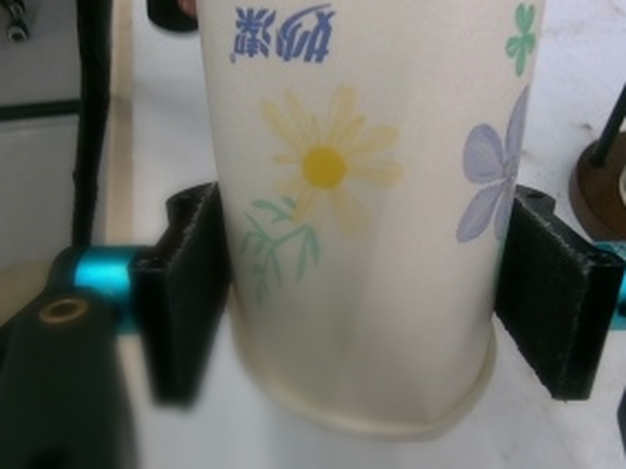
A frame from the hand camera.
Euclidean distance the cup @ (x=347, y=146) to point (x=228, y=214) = 3.0 cm
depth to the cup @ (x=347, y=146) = 7.4 cm
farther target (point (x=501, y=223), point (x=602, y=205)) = point (x=602, y=205)
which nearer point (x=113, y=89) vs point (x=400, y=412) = point (x=400, y=412)
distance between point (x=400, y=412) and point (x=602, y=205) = 18.2 cm
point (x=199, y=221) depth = 8.9 cm
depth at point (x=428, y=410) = 9.4 cm
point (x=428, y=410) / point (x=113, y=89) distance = 29.5 cm
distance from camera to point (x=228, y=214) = 9.2 cm
